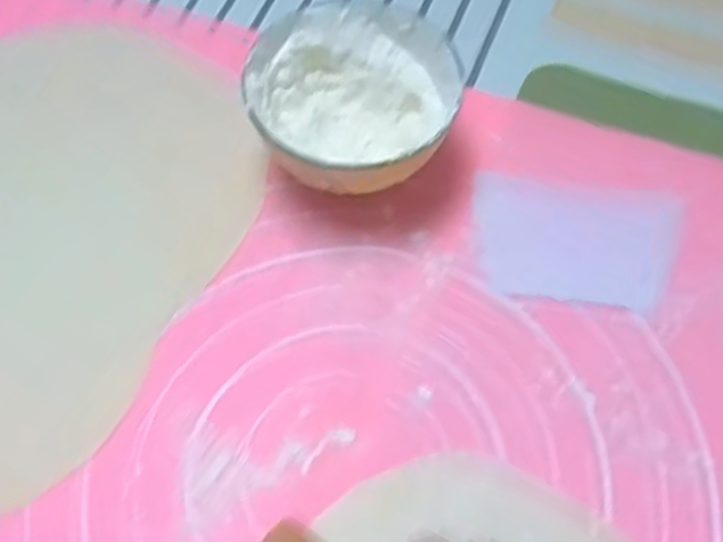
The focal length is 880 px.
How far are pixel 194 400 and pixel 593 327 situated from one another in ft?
0.694

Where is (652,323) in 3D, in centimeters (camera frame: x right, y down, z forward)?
(15.4, 2.8, 46.8)

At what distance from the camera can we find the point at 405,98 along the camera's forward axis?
0.509m

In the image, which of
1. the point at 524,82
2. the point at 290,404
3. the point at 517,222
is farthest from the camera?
the point at 524,82

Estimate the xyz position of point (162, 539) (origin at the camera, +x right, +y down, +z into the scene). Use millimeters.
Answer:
(-94, 126, 413)

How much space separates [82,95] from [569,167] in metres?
0.298

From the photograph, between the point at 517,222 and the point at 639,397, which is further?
the point at 517,222

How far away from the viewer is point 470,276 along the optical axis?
0.482 meters

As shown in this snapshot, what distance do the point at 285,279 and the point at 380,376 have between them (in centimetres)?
7.9

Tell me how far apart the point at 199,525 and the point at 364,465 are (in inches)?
3.27

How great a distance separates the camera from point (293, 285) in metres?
0.484

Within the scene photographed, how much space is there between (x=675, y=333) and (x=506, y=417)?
0.104 m

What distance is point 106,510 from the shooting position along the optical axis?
42.1 cm

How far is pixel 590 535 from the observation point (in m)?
0.409

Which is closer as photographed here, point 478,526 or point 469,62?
point 478,526

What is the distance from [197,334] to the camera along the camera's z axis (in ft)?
1.539

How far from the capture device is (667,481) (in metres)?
0.425

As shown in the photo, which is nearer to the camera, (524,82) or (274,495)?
(274,495)

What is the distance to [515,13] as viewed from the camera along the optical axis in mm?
592

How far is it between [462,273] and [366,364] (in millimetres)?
76

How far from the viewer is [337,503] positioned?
0.415 metres

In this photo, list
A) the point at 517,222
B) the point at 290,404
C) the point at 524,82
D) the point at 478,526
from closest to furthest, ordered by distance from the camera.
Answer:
1. the point at 478,526
2. the point at 290,404
3. the point at 517,222
4. the point at 524,82

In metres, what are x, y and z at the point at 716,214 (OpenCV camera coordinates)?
(0.200, -0.032, 0.501)
